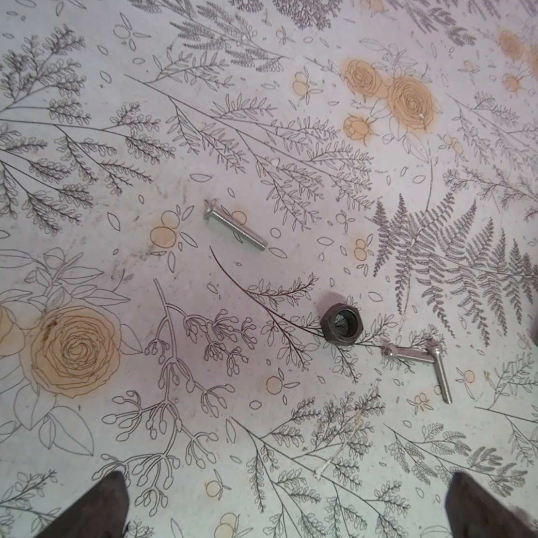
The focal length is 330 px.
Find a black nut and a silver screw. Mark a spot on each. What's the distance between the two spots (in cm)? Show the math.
Black nut: at (342, 324), depth ≈ 19.1 cm
Silver screw: at (213, 209), depth ≈ 18.0 cm
Gap in the image plane ≈ 9.5 cm
Depth gap = 19.1 - 18.0 = 1.1 cm
Distance = √(gap in the image plane² + depth gap²) = √(9.5² + 1.1²) = 9.6 cm
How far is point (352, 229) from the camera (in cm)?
20.8
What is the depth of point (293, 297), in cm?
18.8
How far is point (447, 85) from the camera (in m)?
0.258
